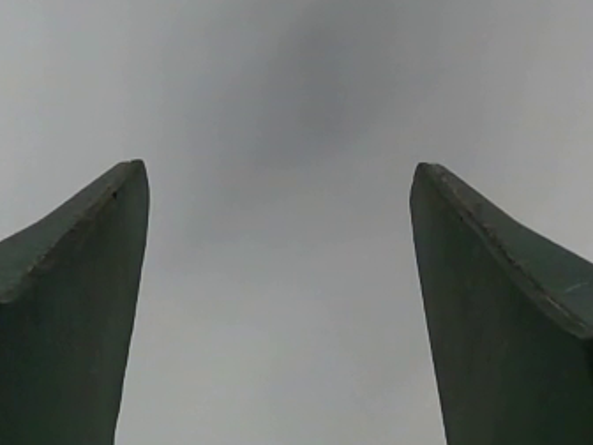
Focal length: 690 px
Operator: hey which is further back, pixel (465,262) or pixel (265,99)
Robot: I'd go with pixel (265,99).
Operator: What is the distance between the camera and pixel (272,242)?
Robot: Around 10.5 inches.
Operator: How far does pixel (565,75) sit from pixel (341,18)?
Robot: Around 3.4 inches, point to point.
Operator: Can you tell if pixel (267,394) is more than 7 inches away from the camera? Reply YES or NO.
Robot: YES
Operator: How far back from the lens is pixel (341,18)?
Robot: Maybe 10.2 inches.
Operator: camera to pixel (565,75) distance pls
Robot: 10.2 inches.
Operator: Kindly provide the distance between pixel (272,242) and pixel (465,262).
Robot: I'd say 6.3 inches.
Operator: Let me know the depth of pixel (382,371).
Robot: That's 10.8 inches.
